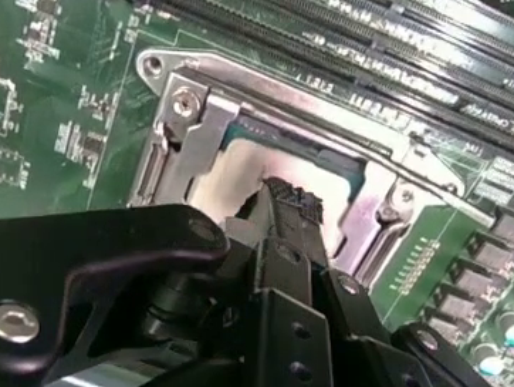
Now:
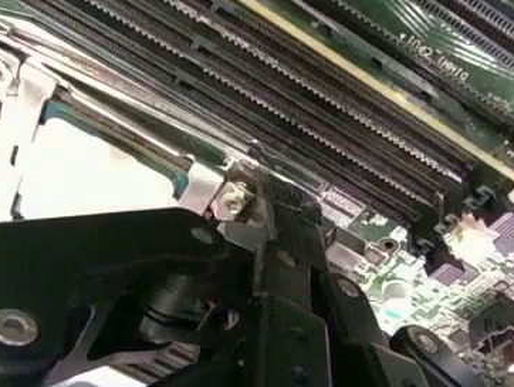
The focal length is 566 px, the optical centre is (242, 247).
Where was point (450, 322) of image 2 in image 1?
out of view
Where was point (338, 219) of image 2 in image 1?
[498, 197]
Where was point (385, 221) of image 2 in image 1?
out of view
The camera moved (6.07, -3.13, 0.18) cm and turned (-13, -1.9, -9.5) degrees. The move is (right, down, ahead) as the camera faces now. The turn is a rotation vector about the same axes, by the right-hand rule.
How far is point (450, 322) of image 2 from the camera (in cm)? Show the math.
Match in image 1: out of view, so can't triangulate
Depth ≈ 17.6 cm
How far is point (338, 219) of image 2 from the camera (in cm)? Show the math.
Match in image 1: (498, 197)
Lens distortion: small
Corrected for the turn = (498, 197) rotated by (13, 1.9, 9.5) degrees = (547, 109)
Shift in x = 547 - 338 = 209 px
Pixels from centre = 547 - 242 = 305 px
Depth = (focal length × move right - pixels from centre × move ahead) / shift = (566 × 6.07 - 305 × 0.18) / 209 = (3435.62 - 54.9) / 209 = 3380.72 / 209 = 16.2 cm
